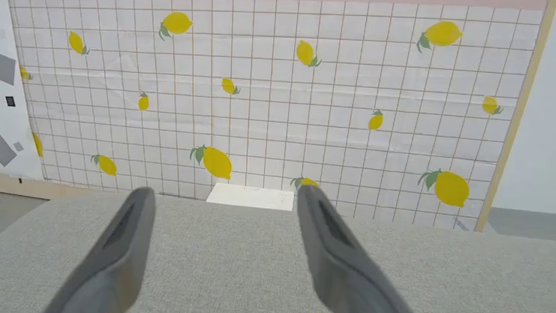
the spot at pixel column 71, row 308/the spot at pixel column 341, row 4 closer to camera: the spot at pixel column 71, row 308
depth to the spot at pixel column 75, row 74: 91.8 centimetres
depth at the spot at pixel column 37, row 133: 99.2 centimetres
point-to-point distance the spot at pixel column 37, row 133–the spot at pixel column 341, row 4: 89.8 centimetres
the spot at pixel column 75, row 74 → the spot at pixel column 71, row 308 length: 102.7 centimetres
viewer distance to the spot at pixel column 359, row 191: 98.4 centimetres
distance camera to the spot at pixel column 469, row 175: 94.4 centimetres
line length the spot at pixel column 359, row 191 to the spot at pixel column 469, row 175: 24.7 centimetres
